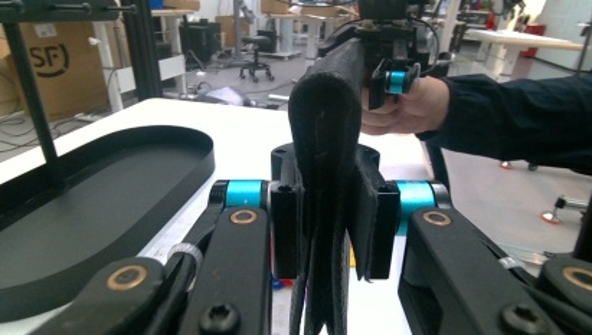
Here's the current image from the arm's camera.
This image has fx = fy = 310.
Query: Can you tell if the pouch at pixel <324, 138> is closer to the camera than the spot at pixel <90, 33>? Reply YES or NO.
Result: YES
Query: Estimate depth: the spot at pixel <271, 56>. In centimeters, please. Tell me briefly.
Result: From the lens, the spot at pixel <271, 56> is about 387.3 cm away.
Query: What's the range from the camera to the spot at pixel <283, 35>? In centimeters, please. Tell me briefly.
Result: Relative to the camera, the spot at pixel <283, 35> sits at a depth of 378.4 cm.
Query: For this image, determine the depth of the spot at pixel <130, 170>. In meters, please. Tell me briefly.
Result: The distance from the camera to the spot at pixel <130, 170> is 0.382 m.
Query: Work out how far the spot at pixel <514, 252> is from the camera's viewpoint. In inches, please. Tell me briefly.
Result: Measured from the camera, the spot at pixel <514, 252> is 48.4 in away.
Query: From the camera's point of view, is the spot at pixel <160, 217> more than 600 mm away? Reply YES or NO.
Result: NO
